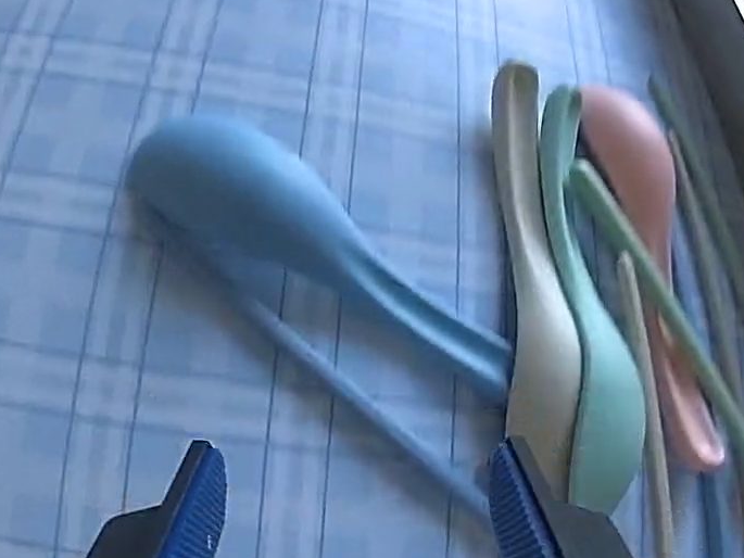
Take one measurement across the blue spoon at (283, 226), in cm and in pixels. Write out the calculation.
True size ≈ 12.2 cm
Opposite edges: (151, 133), (508, 386)
Apparent size = √((508 − 151)² + (386 − 133)²) = 438 px
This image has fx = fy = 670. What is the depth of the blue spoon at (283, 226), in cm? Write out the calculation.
Distance from the camera = focal length × true size ÷ apparent size = 670 × 12.2 ÷ 438 = 18.7 cm
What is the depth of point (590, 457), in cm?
16.8
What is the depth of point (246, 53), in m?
0.205
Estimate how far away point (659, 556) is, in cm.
18.4
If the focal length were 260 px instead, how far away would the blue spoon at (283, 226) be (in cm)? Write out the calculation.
Distance from the camera = focal length × true size ÷ apparent size = 260 × 12.2 ÷ 438 = 7.2 cm
